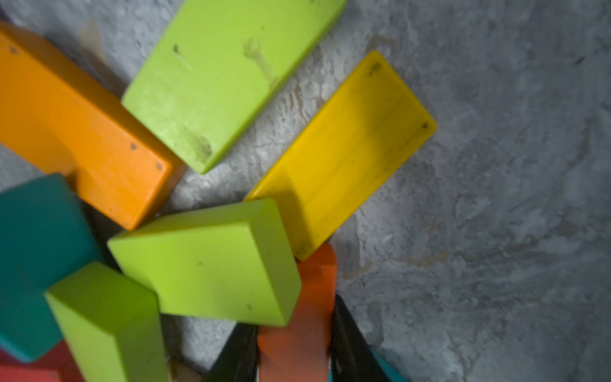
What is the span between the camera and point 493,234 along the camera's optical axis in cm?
9.0

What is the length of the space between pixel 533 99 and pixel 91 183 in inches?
5.98

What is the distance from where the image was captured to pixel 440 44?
0.07m

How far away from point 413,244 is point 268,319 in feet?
0.21

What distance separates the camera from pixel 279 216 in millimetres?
69

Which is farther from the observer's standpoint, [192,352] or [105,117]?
[192,352]

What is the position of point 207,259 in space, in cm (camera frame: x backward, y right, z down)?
(-6.4, -2.6, 2.0)

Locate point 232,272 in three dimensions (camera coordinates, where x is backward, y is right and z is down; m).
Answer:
(-0.063, -0.019, 0.023)

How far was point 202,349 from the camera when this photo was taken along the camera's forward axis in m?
0.10

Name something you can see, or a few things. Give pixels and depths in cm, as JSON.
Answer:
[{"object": "yellow block", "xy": [344, 155], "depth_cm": 6.8}, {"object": "green block", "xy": [211, 262], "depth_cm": 6.4}, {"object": "red-orange block", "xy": [307, 280], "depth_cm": 7.8}]

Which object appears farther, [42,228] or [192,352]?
[192,352]

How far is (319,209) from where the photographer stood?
7.3 centimetres

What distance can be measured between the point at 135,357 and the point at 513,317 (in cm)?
16.1

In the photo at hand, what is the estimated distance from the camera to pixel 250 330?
0.247 feet

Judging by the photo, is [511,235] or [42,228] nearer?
[42,228]

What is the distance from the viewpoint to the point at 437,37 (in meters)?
0.07

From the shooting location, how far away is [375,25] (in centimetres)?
6.8

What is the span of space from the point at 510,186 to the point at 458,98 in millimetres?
41
